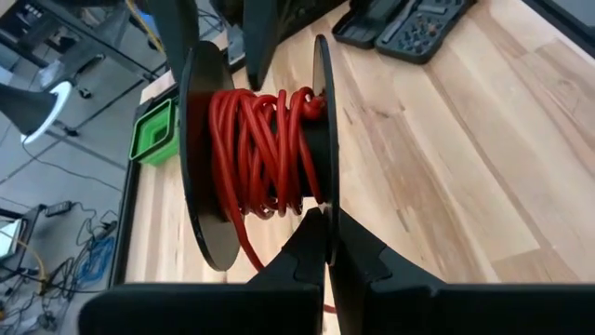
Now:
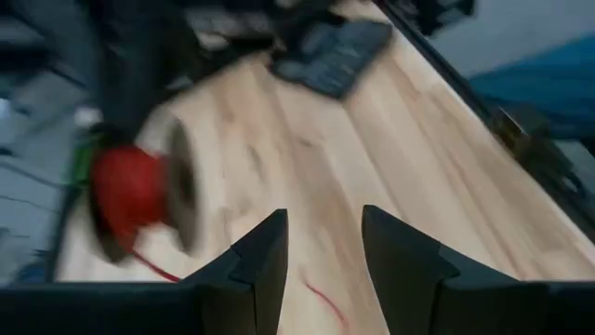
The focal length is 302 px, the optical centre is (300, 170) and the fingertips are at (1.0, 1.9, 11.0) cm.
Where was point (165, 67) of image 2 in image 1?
[277, 16]
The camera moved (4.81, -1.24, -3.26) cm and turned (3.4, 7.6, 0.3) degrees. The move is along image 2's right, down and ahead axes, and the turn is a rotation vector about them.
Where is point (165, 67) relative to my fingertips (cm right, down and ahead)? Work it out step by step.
Match in image 1: (277, 16)
Lens distortion: small
With the camera's turn undone = (277, 16) rotated by (-3.4, -7.6, -0.3) degrees = (237, 36)
Parallax in x = 237 - 165 = 72 px
Pixels from centre = 237 - 300 = -63 px
Depth = (focal length · move right - pixels from centre · move ahead) / parallax = (302 · 4.81 - (-63) · (-3.26)) / 72 = (1452.62 - 205.38) / 72 = 1247.24 / 72 = 17.3 cm
Right of the camera = (x - centre x) · depth / focal length = (165 - 300) · 17.3 / 302 = -7.7 cm
Down from the camera = (y - centre y) · depth / focal length = (67 - 170) · 17.3 / 302 = -5.9 cm
From the fingertips = (right, down, depth) - fingertips = (-7.7, -5.9, 17.3) - (1.0, 1.9, 11.0) = (-8.7, -7.8, 6.3) cm
Between the fingers? no
